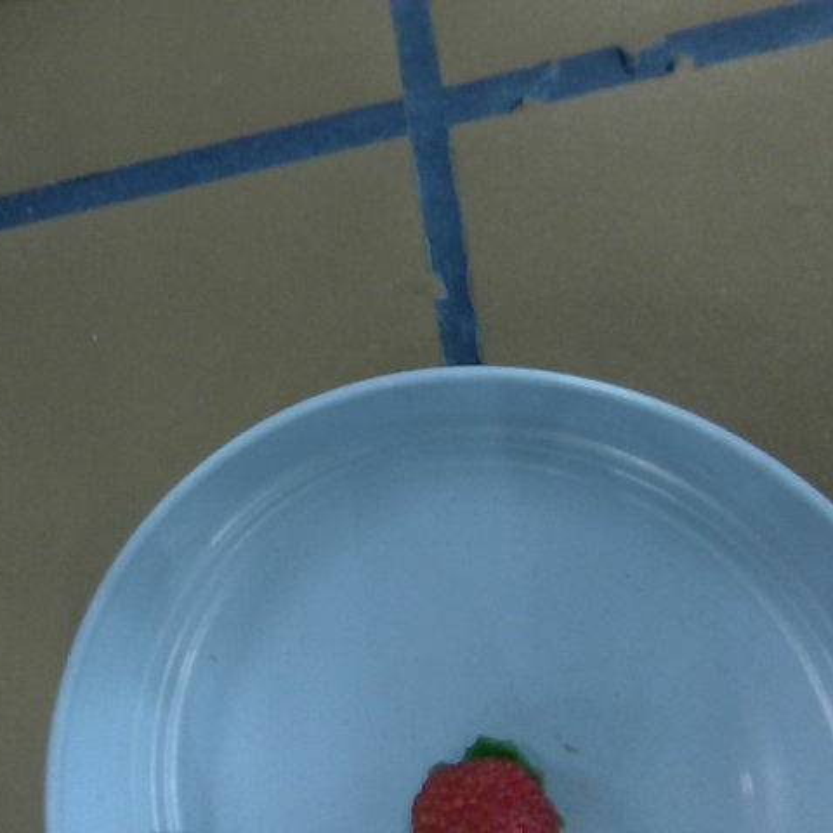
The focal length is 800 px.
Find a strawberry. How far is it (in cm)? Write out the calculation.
Pixel: (485, 793)
Edge pixels: (424, 785), (542, 785)
Size in the image = 542 - 424 = 118 px
True size ~ 2.7 cm
Depth = focal length * true size / size in the image = 800 * 2.7 / 118 = 18.3 cm
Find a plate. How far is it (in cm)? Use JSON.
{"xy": [434, 559], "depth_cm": 19.1}
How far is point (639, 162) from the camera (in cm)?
18.7
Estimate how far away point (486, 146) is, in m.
0.195
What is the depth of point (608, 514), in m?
0.181
